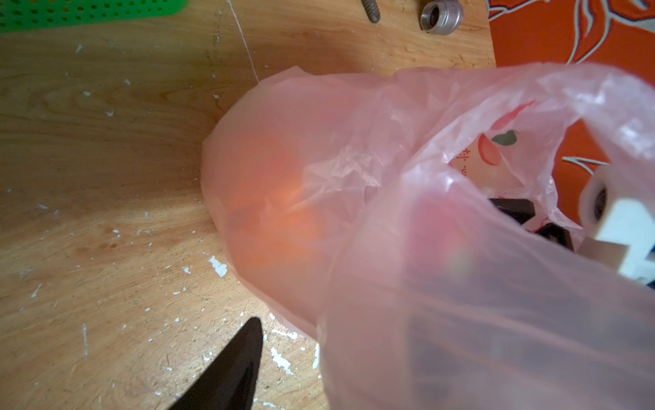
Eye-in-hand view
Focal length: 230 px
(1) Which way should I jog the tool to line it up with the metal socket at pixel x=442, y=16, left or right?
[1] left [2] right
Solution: [2]
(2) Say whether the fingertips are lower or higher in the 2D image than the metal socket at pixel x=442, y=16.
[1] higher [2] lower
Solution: [2]
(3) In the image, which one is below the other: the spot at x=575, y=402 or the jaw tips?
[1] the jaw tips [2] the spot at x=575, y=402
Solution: [2]
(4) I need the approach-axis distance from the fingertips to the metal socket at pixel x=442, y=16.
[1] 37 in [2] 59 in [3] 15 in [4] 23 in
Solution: [3]
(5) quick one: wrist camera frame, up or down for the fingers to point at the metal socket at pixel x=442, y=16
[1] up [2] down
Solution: [1]
